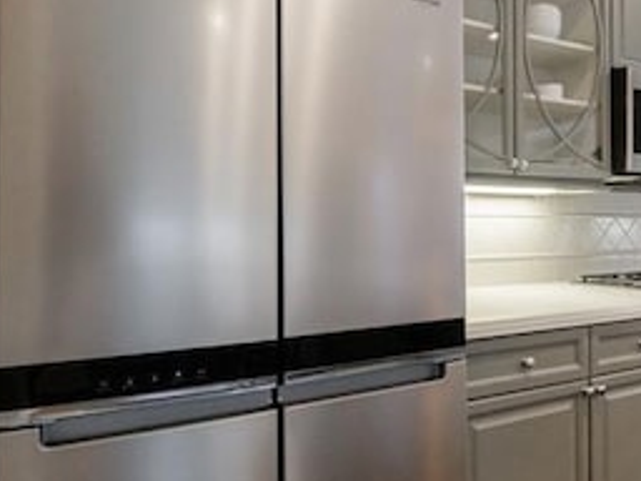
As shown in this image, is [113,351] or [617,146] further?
[617,146]

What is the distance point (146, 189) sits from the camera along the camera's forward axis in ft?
3.58

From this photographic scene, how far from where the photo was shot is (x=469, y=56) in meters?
2.00

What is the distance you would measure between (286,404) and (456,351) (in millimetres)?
425

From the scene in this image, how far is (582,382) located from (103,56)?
1460 mm

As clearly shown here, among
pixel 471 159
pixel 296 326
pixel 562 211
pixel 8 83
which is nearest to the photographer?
pixel 8 83

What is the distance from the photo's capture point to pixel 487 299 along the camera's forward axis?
2047 mm

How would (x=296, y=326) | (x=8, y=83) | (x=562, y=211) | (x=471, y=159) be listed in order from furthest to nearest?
1. (x=562, y=211)
2. (x=471, y=159)
3. (x=296, y=326)
4. (x=8, y=83)

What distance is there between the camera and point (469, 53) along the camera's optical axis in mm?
2003

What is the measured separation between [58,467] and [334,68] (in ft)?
2.76

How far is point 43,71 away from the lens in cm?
104

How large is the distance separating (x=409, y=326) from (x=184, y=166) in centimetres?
57

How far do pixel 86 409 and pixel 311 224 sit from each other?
490 millimetres

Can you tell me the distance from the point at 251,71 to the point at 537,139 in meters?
1.30

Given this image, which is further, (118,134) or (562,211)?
(562,211)

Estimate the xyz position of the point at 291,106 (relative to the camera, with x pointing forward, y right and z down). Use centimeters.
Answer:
(120, -4, -26)

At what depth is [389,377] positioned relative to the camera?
51.9 inches

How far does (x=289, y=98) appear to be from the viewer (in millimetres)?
1198

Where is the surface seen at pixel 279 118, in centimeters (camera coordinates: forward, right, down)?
(119, -6, -23)

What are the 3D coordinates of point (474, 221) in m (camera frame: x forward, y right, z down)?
(2.33, 0.62, -0.07)

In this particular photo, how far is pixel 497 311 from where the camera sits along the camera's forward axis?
1.73 meters

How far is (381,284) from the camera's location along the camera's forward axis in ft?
4.24

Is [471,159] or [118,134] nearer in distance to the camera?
[118,134]
